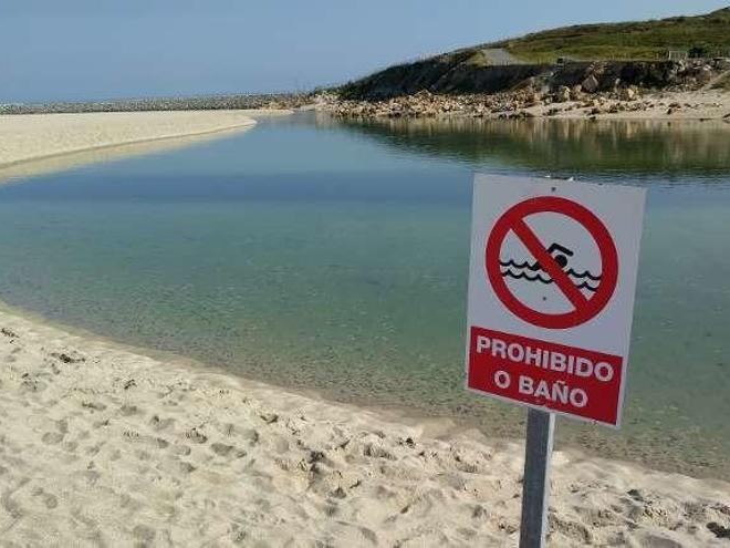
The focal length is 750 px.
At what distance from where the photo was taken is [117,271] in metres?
14.4

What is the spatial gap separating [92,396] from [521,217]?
18.7 ft

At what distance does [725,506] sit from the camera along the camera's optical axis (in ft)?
17.9

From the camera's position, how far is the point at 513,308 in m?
2.58

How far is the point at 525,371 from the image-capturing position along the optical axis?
2600 mm

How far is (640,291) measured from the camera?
11672 millimetres

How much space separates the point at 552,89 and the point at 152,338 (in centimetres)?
6572

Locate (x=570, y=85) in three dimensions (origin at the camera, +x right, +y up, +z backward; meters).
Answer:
(18.60, 17.05, -68.45)

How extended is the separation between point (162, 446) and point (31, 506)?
1.19 m

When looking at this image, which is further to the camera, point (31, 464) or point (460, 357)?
point (460, 357)

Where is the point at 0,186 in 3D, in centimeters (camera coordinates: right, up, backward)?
(-1415, 339, -2915)

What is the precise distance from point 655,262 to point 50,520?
11.5m

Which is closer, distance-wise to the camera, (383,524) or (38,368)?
(383,524)

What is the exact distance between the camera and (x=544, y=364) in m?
2.55

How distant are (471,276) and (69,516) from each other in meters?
3.59

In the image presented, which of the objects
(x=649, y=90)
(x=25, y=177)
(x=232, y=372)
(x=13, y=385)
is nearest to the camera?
(x=13, y=385)

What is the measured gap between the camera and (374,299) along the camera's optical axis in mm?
11689

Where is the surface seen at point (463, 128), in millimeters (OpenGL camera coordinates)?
(6741, 9869, -51364)

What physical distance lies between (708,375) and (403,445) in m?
4.06

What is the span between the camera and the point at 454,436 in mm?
7049

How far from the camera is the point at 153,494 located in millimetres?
5228

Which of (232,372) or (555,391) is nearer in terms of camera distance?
(555,391)

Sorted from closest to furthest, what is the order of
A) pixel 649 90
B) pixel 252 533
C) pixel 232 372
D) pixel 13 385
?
pixel 252 533 < pixel 13 385 < pixel 232 372 < pixel 649 90
